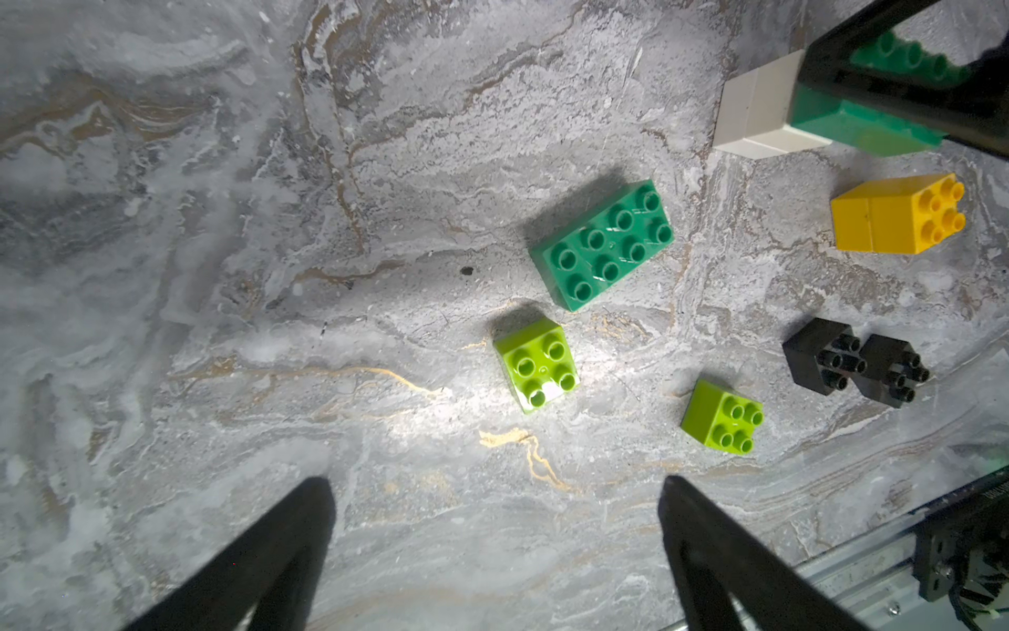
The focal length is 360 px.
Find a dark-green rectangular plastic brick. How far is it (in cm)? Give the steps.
Pixel: (618, 235)
Opposite edges: (546, 284), (662, 206)
Span in the image = √((662 - 546)² + (284 - 206)²) = 140 px
Actual span ≈ 6.1 cm
Depth = focal length · actual span / span in the image = 360 · 6.1 / 140 = 15.7 cm
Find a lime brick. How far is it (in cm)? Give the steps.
Pixel: (723, 417)
Opposite edges: (712, 448), (733, 393)
Span in the image = √((733 - 712)² + (448 - 393)²) = 59 px
Actual span ≈ 3.1 cm
Depth = focal length · actual span / span in the image = 360 · 3.1 / 59 = 18.9 cm
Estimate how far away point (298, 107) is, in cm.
14.0
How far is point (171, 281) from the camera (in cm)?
13.9
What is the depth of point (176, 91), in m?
0.13
